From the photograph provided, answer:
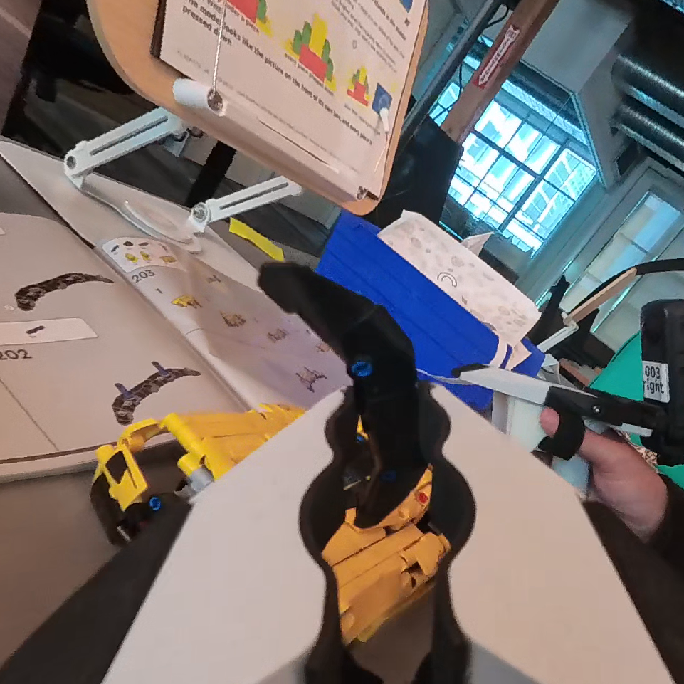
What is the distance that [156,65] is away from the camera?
40.7 cm

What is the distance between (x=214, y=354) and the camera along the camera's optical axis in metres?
0.378

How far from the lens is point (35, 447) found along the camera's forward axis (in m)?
0.236

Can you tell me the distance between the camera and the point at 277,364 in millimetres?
454

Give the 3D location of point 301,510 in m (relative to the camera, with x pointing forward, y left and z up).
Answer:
(0.090, 0.006, -0.028)

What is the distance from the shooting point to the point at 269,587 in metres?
0.075

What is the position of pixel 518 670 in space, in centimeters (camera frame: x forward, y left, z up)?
(6.0, -2.1, -3.9)

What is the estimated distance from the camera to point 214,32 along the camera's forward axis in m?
0.433

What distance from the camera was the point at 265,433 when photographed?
258mm

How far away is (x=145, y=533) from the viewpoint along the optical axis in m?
0.087

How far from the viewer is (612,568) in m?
0.074
